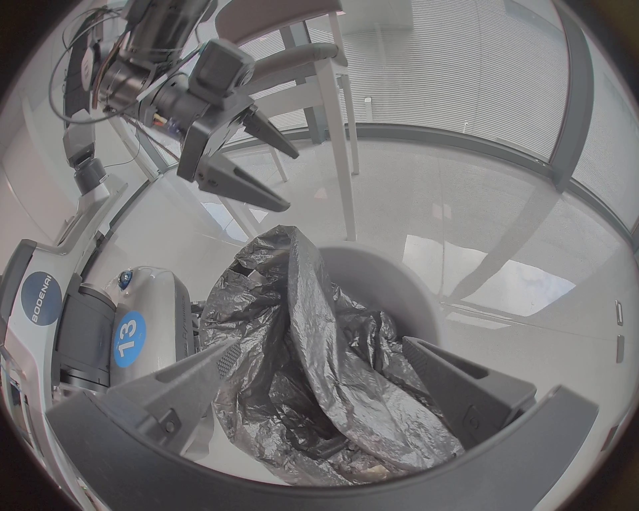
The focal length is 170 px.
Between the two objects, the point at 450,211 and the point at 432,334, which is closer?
the point at 432,334

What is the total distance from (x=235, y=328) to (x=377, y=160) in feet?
2.79

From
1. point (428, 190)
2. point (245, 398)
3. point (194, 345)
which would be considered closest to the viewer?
point (245, 398)

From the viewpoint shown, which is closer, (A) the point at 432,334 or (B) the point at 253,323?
(A) the point at 432,334

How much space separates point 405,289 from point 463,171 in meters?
0.80

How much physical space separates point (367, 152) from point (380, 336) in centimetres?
89.4

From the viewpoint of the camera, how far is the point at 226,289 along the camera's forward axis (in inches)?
6.67

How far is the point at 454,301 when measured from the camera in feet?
1.07

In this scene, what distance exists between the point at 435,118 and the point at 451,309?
101.0cm

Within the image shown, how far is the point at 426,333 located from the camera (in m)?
0.14

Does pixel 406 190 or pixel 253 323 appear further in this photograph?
pixel 406 190

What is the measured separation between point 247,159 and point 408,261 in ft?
4.11

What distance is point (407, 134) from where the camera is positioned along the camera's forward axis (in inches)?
30.26

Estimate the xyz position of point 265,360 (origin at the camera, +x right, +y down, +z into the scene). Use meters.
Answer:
(-0.053, 0.103, 0.151)

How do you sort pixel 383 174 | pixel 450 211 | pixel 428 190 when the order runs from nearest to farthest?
pixel 450 211 → pixel 428 190 → pixel 383 174

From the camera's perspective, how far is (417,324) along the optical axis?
154 mm

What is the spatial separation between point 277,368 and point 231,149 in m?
1.84

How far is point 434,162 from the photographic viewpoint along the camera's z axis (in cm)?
64.0

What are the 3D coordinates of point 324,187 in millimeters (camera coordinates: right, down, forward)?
(23, -284, 675)

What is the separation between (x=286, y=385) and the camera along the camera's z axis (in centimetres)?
15.5

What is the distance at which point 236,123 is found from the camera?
5.16 inches

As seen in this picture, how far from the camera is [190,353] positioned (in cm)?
22.3

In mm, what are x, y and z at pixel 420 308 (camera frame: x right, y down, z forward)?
(98, 50, 147)
